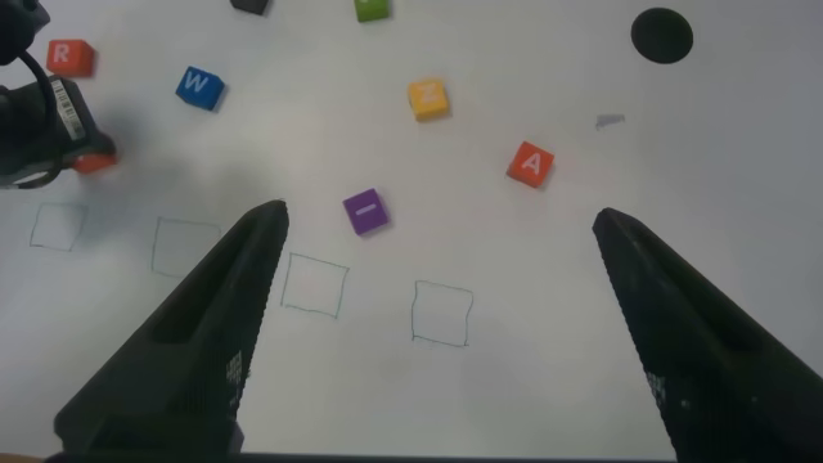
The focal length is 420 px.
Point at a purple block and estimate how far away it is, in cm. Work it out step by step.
Position in the image: (364, 206)
Opposite edges: (358, 194), (373, 228)
Apparent span = √((373 - 358)² + (228 - 194)²) = 37 px
True span ≈ 3.2 cm
Distance from the camera = focal length · true span / apparent span = 420 · 3.2 / 37 = 36.3 cm
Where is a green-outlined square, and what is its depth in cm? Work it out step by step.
Position in the image: (315, 277)
Opposite edges: (285, 278), (343, 292)
Apparent span = √((343 - 285)² + (292 - 278)²) = 60 px
True span ≈ 5.1 cm
Distance from the camera = focal length · true span / apparent span = 420 · 5.1 / 60 = 35.7 cm
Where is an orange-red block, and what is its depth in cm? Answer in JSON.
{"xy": [70, 59], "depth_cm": 37.7}
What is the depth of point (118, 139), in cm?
38.2
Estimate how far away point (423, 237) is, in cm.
36.6
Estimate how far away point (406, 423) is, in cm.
34.1
